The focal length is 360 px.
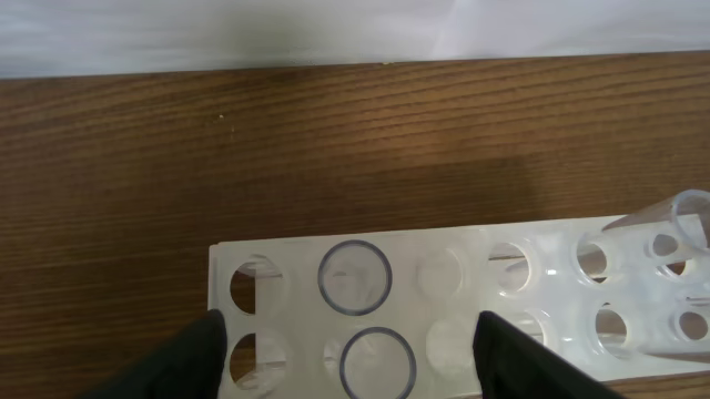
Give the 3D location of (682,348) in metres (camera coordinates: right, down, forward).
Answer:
(0.111, 0.049, 0.118)

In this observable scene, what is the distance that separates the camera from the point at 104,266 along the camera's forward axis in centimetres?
20.1

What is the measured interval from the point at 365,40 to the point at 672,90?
233 mm

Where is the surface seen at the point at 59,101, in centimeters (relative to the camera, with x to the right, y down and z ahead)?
(-18.8, -6.5, 23.2)

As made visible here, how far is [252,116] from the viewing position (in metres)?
0.234

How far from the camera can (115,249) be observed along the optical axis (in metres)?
0.204

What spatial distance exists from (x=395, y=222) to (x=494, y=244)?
95mm

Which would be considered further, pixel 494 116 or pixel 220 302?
pixel 494 116

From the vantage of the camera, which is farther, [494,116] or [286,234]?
[494,116]

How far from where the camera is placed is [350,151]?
23.0 cm

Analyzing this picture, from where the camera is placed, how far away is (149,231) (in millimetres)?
209

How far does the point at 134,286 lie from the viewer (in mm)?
199

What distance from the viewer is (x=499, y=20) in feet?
0.760

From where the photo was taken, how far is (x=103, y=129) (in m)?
0.228

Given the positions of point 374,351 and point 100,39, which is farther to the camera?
point 100,39

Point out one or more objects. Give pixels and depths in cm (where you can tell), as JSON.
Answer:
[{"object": "taller clear tube", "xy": [666, 238]}, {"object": "white perforated plastic rack", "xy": [443, 272], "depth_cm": 12.2}]

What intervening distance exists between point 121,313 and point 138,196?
6.7 centimetres

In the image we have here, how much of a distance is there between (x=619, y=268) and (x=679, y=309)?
2.4 centimetres
